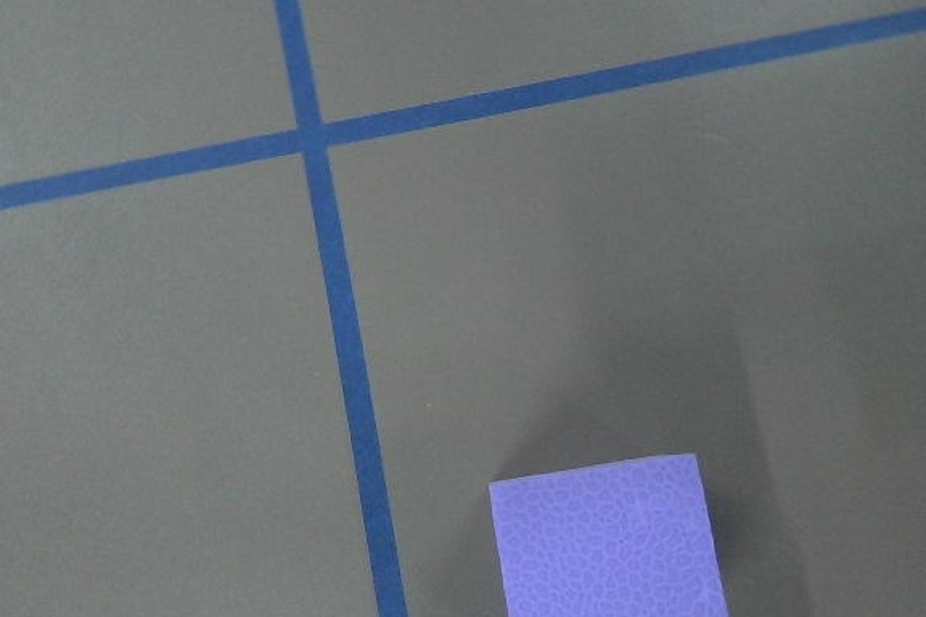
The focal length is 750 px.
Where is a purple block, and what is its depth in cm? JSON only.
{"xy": [610, 572], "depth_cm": 20.7}
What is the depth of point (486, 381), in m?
0.28
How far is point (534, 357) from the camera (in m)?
0.28
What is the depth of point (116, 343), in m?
0.28
